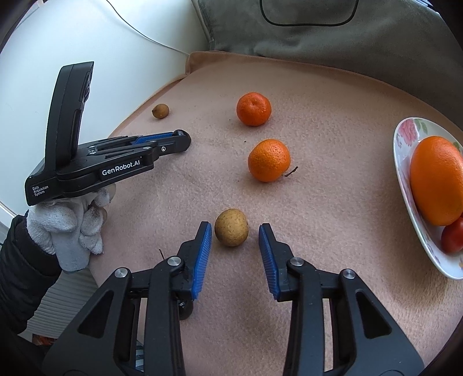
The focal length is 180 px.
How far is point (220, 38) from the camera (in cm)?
31.8
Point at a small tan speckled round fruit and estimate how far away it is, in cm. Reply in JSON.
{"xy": [231, 227], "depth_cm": 11.8}
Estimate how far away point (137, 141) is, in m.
0.177
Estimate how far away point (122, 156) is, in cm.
11.4
